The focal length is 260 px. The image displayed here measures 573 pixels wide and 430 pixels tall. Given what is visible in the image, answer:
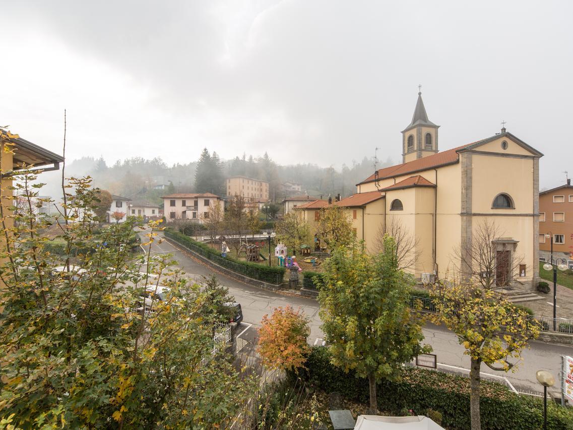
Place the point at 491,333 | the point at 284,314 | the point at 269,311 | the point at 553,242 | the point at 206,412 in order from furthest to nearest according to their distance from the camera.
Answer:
the point at 553,242
the point at 269,311
the point at 284,314
the point at 491,333
the point at 206,412

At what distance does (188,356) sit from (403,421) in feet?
18.7

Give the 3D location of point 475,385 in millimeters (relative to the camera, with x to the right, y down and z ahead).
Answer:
(4975, 4497, 6936)

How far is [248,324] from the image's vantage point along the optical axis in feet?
44.6

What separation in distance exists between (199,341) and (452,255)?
20965 millimetres

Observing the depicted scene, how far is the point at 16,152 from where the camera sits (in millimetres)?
6460

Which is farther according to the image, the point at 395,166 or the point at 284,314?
the point at 395,166

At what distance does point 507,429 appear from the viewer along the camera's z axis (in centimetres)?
711

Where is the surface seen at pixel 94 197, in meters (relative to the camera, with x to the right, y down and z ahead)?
(-2.43, -0.22, 3.36)

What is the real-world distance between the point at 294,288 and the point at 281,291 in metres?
0.96

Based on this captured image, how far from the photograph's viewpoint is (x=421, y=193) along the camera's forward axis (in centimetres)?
2074

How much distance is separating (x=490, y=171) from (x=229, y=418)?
22619 millimetres

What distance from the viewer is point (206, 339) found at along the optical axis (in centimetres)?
321

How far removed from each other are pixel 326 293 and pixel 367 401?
13.1 feet

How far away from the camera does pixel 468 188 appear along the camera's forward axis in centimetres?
1841

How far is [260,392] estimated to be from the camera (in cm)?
640

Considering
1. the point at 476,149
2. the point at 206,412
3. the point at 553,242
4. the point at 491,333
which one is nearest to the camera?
the point at 206,412

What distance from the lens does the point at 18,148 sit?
6132mm

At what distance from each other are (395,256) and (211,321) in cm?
553

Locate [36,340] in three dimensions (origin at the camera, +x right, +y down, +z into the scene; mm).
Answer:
(-2201, 1107, 2323)

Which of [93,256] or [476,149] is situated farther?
[476,149]

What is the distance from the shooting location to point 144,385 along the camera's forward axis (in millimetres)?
2538

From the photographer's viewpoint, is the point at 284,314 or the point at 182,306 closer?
the point at 182,306
